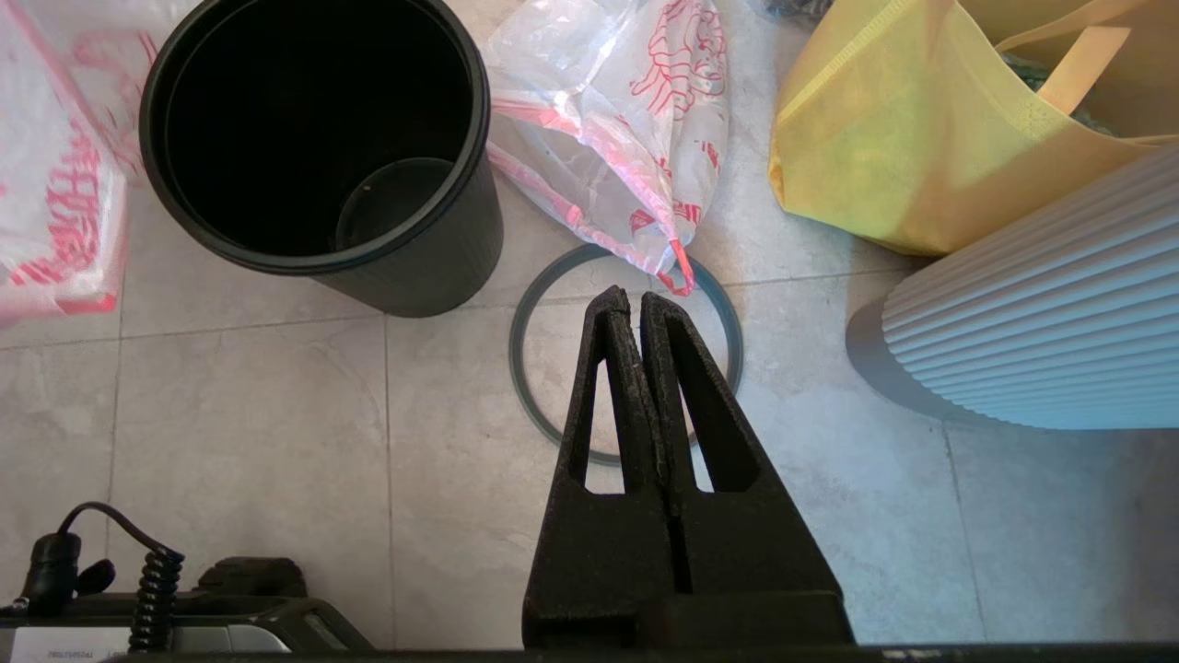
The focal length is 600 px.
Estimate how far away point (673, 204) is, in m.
0.498
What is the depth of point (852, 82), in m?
0.540
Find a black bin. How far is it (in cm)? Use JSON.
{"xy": [317, 109], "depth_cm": 57.5}
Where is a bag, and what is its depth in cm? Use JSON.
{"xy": [923, 150], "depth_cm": 50.7}
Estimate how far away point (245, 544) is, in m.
0.634
